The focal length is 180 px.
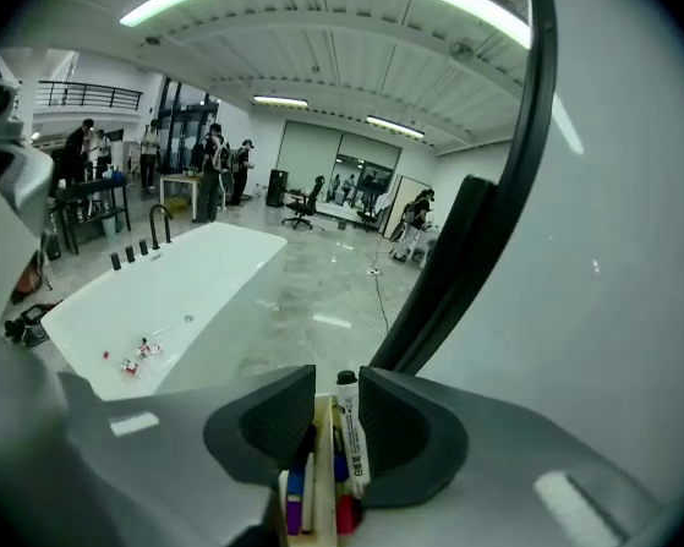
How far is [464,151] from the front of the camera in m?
3.211

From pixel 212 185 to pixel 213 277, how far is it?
338.7 centimetres

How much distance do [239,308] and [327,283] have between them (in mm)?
1357

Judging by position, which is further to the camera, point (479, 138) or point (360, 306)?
point (479, 138)

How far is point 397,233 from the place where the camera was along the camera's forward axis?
3.626 meters

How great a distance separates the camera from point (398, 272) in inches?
119.73

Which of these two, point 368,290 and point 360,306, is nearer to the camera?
point 360,306

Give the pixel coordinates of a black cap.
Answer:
[346, 378]

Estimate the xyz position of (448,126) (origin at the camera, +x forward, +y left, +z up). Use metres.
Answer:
(2.700, -2.011, 2.826)

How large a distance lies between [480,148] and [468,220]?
444.1cm

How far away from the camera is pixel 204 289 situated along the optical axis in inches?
30.37

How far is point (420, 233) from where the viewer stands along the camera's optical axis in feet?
11.493

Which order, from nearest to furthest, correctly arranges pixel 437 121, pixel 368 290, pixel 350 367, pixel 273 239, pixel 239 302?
1. pixel 239 302
2. pixel 350 367
3. pixel 273 239
4. pixel 368 290
5. pixel 437 121

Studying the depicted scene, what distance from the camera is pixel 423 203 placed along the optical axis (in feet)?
10.729

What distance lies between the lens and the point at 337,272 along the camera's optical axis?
2500 mm

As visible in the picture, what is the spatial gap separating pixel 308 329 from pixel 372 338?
0.566 m

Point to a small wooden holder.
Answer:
[319,507]

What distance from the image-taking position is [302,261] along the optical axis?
8.396 feet

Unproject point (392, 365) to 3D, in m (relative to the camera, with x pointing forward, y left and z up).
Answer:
(0.134, -0.040, -0.073)
